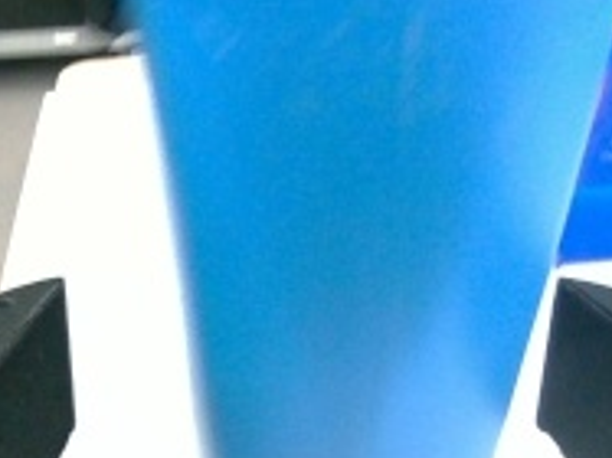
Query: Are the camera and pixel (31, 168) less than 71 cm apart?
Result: Yep.
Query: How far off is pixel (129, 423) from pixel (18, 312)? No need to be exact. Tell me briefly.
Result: Close to 17 cm.
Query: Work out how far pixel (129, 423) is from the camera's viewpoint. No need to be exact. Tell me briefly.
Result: Somewhere near 25 cm.
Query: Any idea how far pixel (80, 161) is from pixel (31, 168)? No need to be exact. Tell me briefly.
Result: 3 cm or so.
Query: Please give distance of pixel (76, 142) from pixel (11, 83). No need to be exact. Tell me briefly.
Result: ~177 cm
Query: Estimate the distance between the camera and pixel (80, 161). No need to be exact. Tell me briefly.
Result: About 39 cm from the camera.
